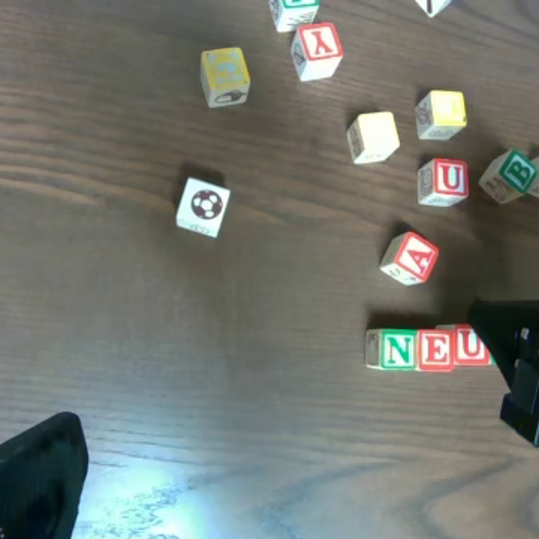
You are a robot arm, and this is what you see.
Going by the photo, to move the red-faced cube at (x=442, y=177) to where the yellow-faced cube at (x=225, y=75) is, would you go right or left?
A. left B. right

A

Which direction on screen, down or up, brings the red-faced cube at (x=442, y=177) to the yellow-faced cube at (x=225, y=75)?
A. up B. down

A

